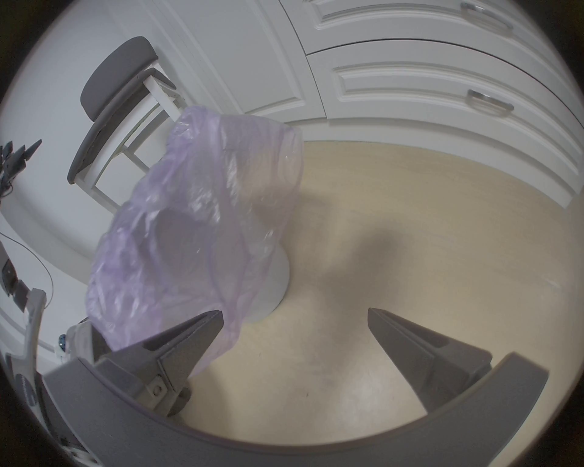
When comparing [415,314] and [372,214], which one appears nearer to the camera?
[415,314]

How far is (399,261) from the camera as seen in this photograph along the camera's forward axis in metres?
0.219

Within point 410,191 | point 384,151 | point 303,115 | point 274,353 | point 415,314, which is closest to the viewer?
point 415,314

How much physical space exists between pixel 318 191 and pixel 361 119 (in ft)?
0.764

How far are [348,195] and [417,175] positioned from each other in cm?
16.5

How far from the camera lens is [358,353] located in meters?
0.178

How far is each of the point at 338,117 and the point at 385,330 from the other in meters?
0.475

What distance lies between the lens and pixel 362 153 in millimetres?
376

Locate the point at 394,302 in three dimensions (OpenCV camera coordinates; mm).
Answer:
(150, 100, 194)

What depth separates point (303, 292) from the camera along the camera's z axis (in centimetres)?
25.9

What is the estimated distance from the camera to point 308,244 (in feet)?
0.994

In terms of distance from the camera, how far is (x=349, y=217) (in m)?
0.297

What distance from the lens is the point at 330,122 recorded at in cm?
39.4

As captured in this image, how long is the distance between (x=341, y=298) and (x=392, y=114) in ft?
1.359

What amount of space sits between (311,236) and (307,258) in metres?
0.047

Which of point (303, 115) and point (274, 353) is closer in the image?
point (274, 353)

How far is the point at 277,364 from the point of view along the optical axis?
20.8 cm

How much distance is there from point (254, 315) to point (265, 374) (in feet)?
0.342

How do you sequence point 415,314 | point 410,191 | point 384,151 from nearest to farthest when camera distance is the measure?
1. point 415,314
2. point 410,191
3. point 384,151

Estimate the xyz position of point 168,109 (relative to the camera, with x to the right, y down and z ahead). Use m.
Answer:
(-0.291, -0.294, 0.250)

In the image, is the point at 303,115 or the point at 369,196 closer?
the point at 369,196

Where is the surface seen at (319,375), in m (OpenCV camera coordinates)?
(0.041, 0.206, 0.179)

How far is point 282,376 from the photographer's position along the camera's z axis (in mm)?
194
